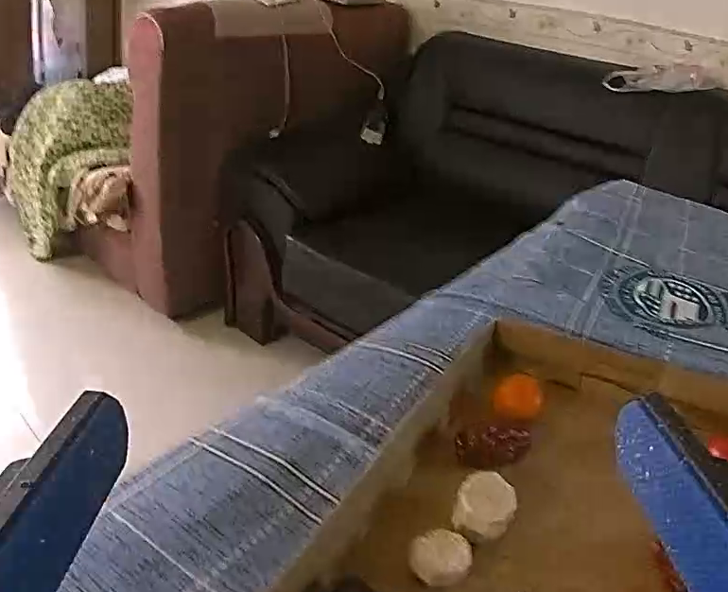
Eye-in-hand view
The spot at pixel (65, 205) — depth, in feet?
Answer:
Around 6.0 ft.
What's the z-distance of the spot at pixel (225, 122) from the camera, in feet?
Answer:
Around 4.8 ft.
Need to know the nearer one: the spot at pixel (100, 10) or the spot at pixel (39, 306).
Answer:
The spot at pixel (39, 306).
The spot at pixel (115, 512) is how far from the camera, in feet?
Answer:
Around 0.9 ft.
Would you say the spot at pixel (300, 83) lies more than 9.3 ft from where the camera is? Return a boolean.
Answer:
False
